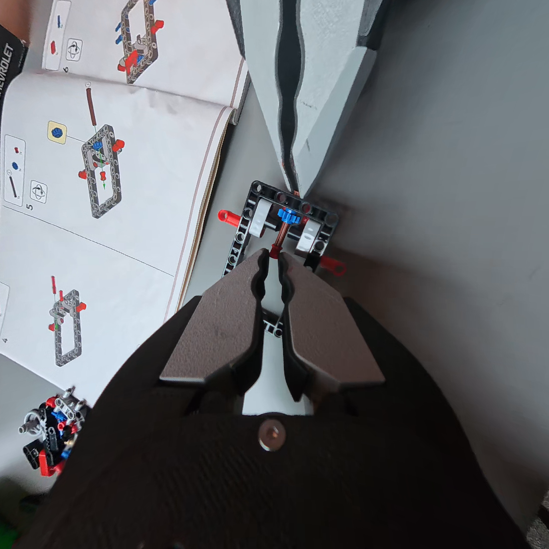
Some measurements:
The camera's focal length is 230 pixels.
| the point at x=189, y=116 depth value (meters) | 0.163 |
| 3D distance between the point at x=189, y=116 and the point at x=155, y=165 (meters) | 0.044 |
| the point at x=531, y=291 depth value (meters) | 0.130 |
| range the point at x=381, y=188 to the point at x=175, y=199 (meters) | 0.145 |
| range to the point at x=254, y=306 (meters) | 0.090 |
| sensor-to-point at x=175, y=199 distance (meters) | 0.172 |
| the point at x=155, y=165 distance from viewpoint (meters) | 0.175 |
